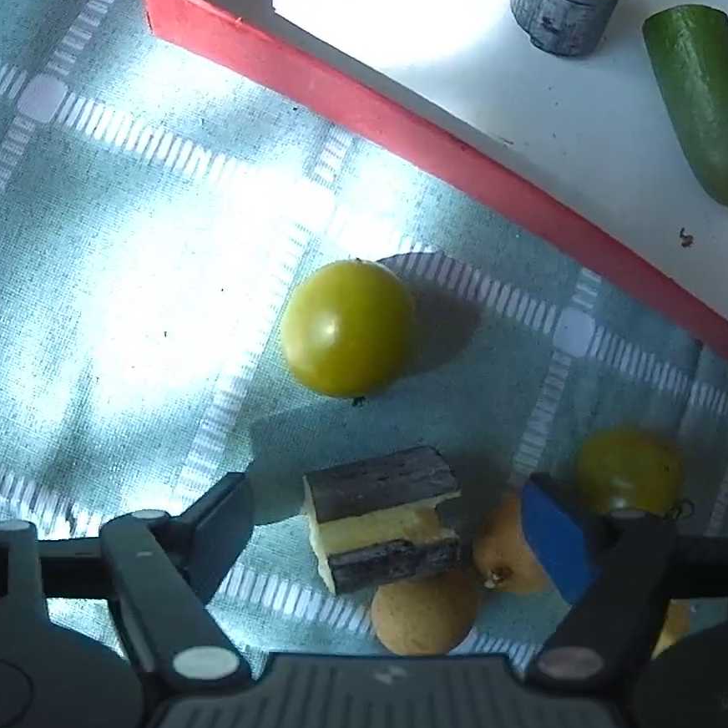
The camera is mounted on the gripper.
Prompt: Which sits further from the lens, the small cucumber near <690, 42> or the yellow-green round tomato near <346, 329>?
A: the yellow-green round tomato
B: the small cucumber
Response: B: the small cucumber

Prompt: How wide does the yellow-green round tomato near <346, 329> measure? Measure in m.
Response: 0.03 m

